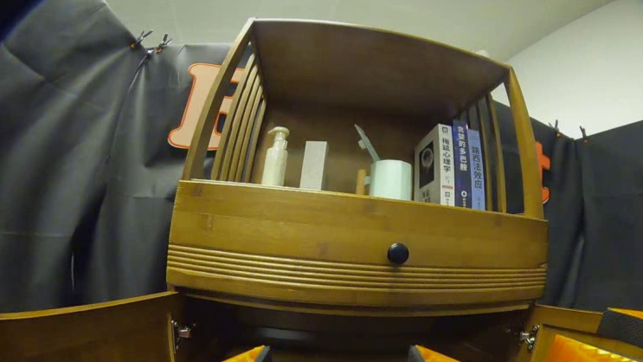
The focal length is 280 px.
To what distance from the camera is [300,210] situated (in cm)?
29.8

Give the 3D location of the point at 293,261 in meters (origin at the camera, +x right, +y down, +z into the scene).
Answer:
(-0.030, 0.096, 0.278)

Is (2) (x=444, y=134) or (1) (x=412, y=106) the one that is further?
(1) (x=412, y=106)

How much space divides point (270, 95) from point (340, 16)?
4.025ft

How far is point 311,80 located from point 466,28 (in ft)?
5.125

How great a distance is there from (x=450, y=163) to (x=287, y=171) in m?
0.384

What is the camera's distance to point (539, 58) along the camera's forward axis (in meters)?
1.279

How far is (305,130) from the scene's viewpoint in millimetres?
727

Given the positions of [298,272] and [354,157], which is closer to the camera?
[298,272]

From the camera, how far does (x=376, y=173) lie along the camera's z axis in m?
0.472

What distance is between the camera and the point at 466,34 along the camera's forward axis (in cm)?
148.5

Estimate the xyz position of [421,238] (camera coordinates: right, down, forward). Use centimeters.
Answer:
(11.3, 7.2, 29.3)

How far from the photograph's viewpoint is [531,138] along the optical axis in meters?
0.374

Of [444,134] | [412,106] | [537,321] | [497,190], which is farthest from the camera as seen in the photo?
[412,106]

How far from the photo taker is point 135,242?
54.9 centimetres

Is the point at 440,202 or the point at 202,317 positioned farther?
the point at 440,202

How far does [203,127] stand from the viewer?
35.6 cm

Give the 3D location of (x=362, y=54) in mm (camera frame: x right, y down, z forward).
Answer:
(80, -314, 542)

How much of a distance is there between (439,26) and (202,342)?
2093mm

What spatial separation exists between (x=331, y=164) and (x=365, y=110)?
8.18 inches

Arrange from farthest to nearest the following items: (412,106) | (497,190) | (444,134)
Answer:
(412,106) → (444,134) → (497,190)

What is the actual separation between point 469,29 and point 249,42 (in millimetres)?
1718

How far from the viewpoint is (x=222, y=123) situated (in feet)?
2.368
